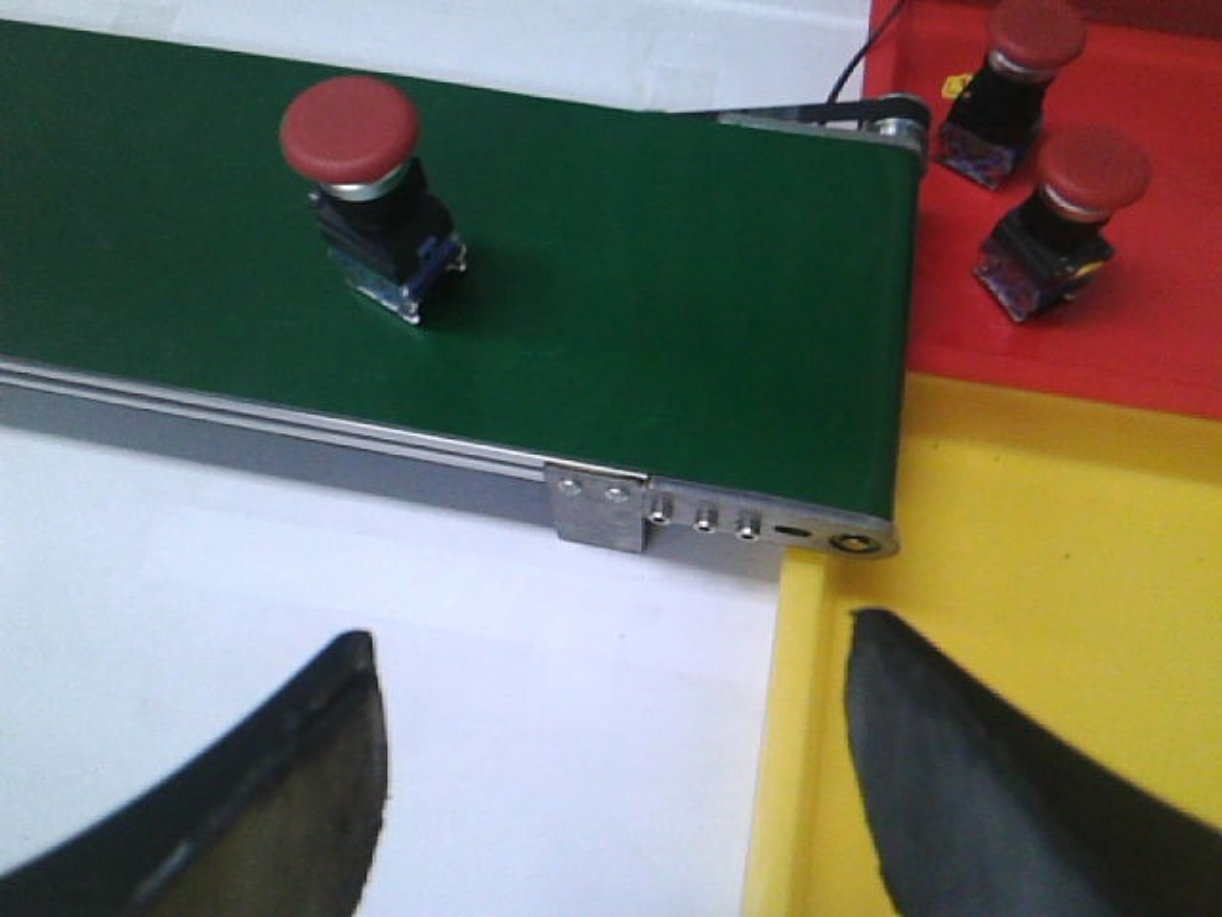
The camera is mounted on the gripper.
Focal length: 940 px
> check: width of the red button at (350,128) < 5 cm? (Y/N)
Y
> i need the depth for the yellow tray at (1058,562)
[cm]
35.0 cm
